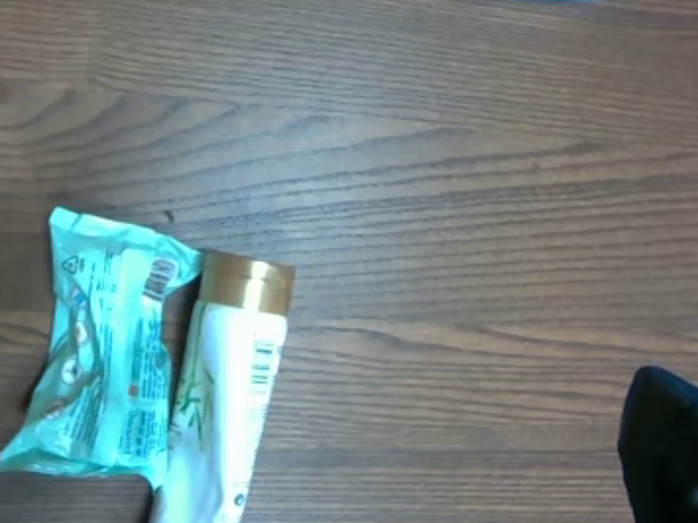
### right shift needed to reach the teal packet located at (91, 433)? (yes/no)
No

### How far must I push the gripper forward so the fingertips line up with the teal packet located at (91, 433) (mm)?
148 mm

### What is the up/down distance the TCP must travel in the tool frame to align with the teal packet located at (91, 433) (mm)?
Down by 172 mm

